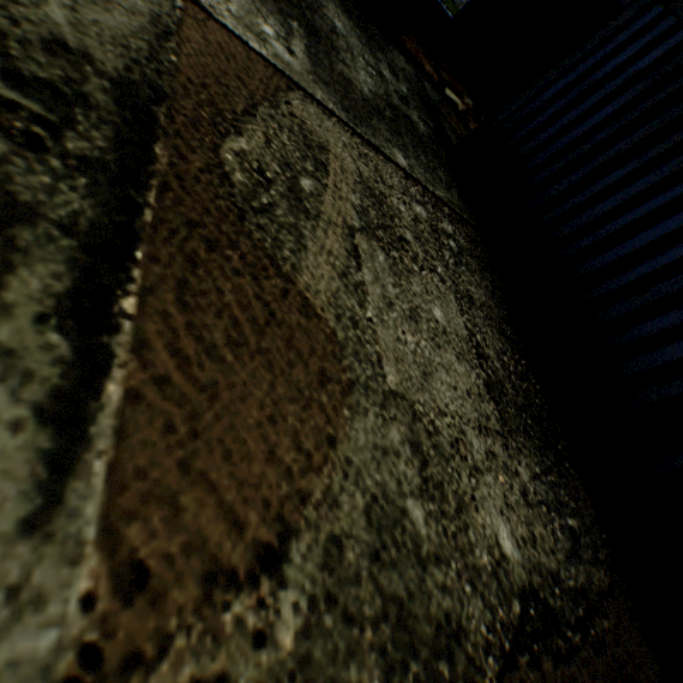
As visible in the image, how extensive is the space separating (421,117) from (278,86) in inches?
142

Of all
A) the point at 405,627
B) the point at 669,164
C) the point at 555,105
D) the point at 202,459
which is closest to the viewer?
the point at 202,459

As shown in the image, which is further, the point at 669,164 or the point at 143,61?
the point at 669,164

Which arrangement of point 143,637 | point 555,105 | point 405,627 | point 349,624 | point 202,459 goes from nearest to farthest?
point 143,637
point 202,459
point 349,624
point 405,627
point 555,105

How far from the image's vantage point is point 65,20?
6.96 feet

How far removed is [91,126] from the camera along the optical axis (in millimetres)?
1946

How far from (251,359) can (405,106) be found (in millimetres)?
5493

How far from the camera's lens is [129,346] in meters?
1.63

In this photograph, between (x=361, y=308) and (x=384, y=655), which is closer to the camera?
(x=384, y=655)

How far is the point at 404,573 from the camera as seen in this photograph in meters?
2.14

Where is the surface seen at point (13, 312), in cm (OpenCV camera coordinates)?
(-105, -9, 139)

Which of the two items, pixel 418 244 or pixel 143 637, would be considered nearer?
pixel 143 637

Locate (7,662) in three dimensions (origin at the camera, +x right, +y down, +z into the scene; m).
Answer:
(-0.78, 0.75, 1.08)

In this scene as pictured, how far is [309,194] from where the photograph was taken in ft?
10.2

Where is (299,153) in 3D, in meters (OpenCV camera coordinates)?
(-0.31, -1.42, 3.27)

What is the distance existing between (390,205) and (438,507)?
103 inches

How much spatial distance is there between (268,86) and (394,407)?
8.71 ft

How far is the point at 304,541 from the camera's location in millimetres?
1826

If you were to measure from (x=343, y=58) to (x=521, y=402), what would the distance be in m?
4.34

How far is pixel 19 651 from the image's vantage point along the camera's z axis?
1.10 metres

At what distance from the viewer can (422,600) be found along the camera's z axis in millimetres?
2154

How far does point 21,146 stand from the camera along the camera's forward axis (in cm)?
166

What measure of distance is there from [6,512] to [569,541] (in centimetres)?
358
